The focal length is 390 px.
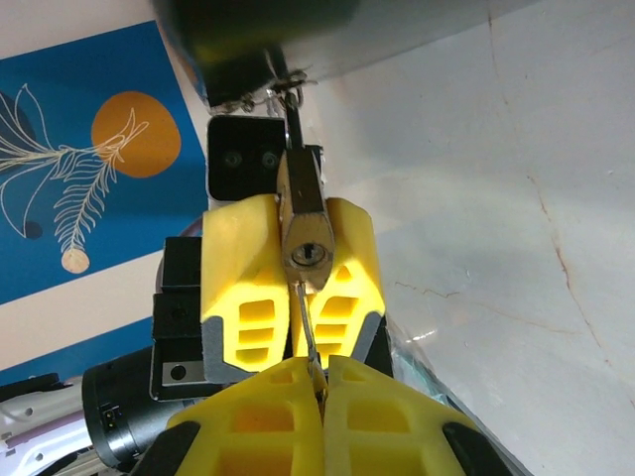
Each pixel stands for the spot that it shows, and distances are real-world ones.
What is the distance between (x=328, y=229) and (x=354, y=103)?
17.2 cm

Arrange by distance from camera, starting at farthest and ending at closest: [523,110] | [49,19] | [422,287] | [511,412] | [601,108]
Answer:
1. [49,19]
2. [422,287]
3. [511,412]
4. [523,110]
5. [601,108]

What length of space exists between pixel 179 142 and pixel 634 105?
778mm

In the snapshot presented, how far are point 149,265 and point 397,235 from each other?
2.208 feet

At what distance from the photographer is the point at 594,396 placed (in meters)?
0.125

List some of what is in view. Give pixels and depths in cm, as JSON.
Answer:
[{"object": "thin grey key", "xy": [309, 327], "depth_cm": 10.4}, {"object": "small brass padlock", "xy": [309, 248], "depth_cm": 9.7}]

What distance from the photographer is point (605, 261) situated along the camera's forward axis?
0.340 ft

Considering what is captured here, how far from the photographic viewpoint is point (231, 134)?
0.622 ft

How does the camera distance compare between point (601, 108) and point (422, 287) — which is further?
point (422, 287)

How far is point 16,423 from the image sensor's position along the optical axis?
11.61 inches

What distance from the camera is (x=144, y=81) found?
736 mm

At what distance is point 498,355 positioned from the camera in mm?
176

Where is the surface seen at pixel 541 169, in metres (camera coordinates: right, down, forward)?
(0.067, -0.020, 0.115)

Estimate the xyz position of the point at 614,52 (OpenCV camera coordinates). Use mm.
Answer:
(65, -40, 83)

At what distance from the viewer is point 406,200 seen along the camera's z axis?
21.9 cm

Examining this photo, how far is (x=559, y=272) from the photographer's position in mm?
122

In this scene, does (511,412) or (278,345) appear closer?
(278,345)

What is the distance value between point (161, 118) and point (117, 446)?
0.673 meters
